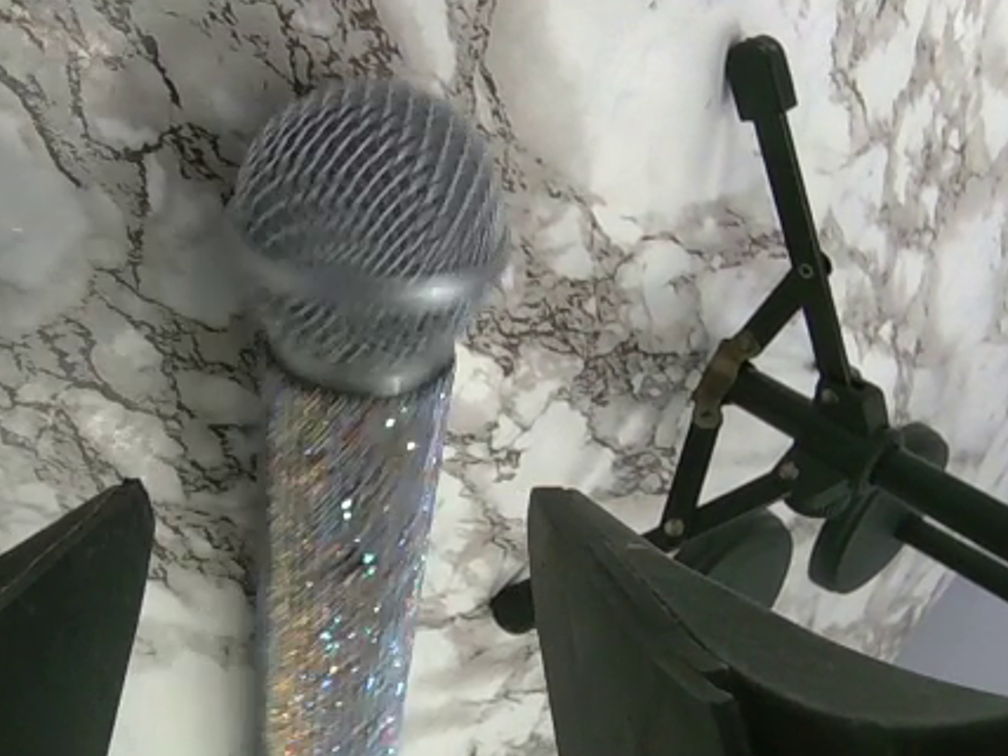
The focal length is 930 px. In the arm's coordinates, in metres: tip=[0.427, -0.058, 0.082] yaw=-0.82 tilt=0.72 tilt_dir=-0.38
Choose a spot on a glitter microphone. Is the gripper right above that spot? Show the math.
Glitter microphone: pixel (366, 217)
Spot straight below the gripper: (165, 351)
Gap right in the picture ≈ 0.024 m
Gap up in the picture ≈ 0.036 m
Picture right, in the arm's axes = (cos(yaw), sin(yaw)) = (cos(-0.82), sin(-0.82)) = (0.682, -0.731)
Picture up, in the arm's axes = (-sin(yaw), cos(yaw)) = (0.731, 0.682)
Move = gap right × picture right + gap up × picture up = 0.024 × (0.682, -0.731) + 0.036 × (0.731, 0.682) = (0.043, 0.007) m
Goal = tip + move = (0.427, -0.058) + (0.043, 0.007) = (0.470, -0.051) m
Distance to move = √(0.043² + 0.007²) = 0.044 m
Lined up (within 0.02 m)? 0.044 ≥ 0.02, so no
